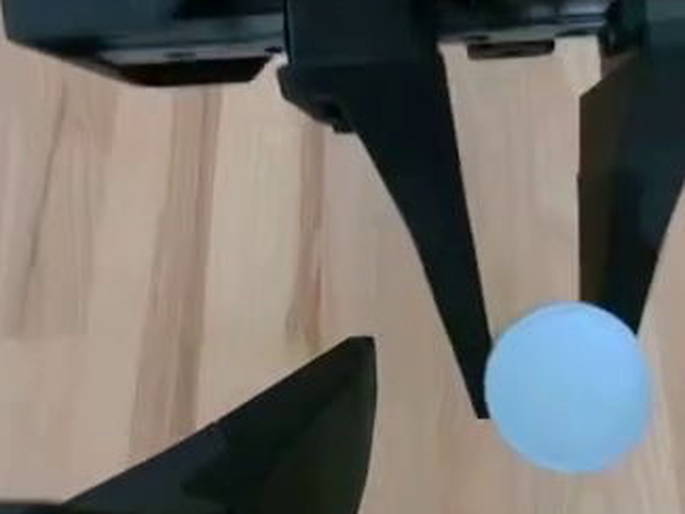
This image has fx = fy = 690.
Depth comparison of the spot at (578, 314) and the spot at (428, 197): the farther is the spot at (428, 197).
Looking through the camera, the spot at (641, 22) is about 11.6 cm away.
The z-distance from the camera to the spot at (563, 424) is 10.2 cm.
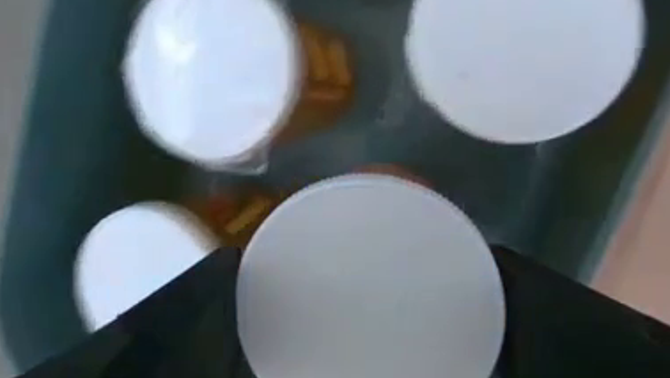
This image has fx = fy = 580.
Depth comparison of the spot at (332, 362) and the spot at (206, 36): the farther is the spot at (206, 36).
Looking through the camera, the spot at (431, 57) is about 11.7 cm away.
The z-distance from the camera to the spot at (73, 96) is 14.1 cm.
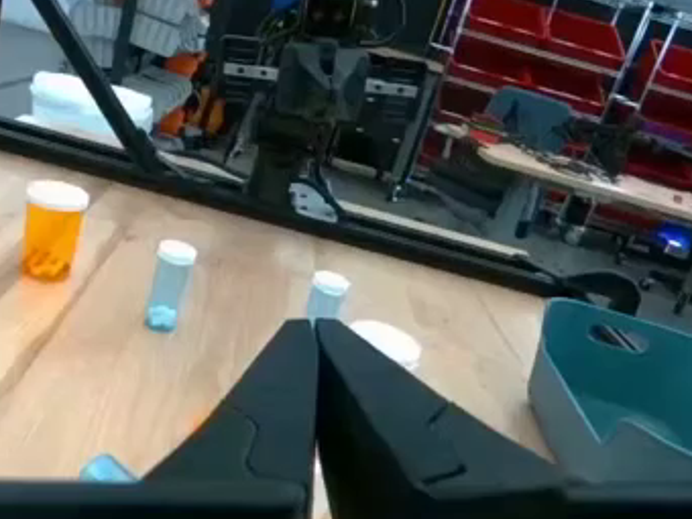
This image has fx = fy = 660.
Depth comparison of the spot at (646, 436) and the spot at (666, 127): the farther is the spot at (666, 127).
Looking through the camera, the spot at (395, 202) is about 372.7 cm away.
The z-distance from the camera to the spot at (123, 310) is 46.9 cm.
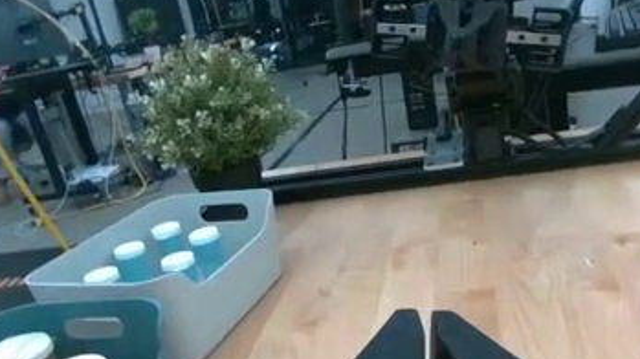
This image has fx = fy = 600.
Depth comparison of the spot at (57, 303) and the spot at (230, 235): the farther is the spot at (230, 235).
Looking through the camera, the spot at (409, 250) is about 56.9 cm away.
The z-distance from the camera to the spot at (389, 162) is 80.0 cm.
